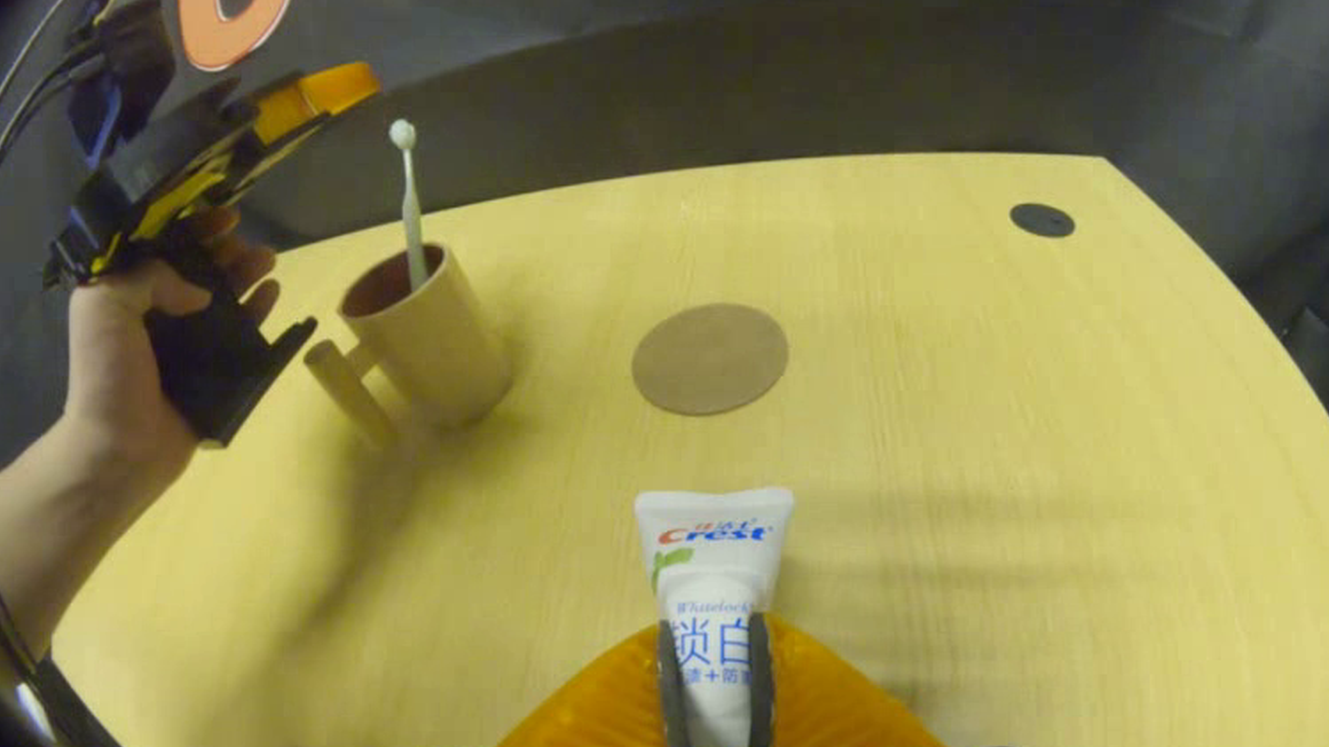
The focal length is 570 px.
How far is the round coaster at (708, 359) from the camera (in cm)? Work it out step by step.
Real span: about 9.3 cm
Opposite edges: (633, 372), (789, 346)
Span in the image = sqrt((789 - 633)^2 + (372 - 346)^2) = 158 px
Depth = focal length * real span / span in the image = 570 * 9.3 / 158 = 33.6 cm
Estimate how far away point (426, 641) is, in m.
0.220
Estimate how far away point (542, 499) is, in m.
0.276
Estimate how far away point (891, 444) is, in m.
0.269
